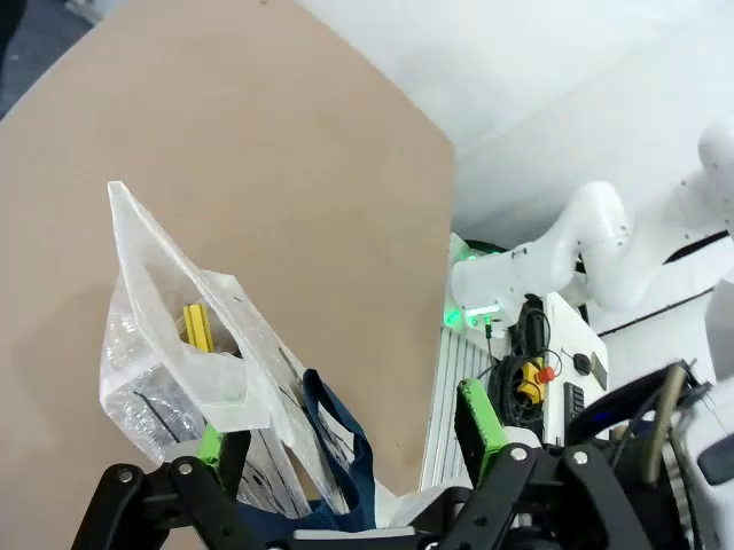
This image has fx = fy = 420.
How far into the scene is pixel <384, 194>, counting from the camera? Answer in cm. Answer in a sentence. Relative to the camera, pixel <384, 194> sits at a depth of 59.1cm.
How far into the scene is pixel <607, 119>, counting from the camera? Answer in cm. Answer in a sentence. Relative to the camera, pixel <607, 119> sits at a depth of 124.4cm.
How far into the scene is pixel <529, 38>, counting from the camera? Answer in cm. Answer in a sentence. Relative to the camera, pixel <529, 38> sits at a depth of 107.3cm.
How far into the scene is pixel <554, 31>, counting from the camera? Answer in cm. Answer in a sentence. Relative to the camera, pixel <554, 31> sits at a depth of 102.6cm.
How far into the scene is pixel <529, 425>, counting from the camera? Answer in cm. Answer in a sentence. Relative to the camera, pixel <529, 425> sits at a depth of 94.6cm.
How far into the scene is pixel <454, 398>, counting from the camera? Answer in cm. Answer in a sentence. Relative to the camera, pixel <454, 398> sits at a depth of 82.4cm.
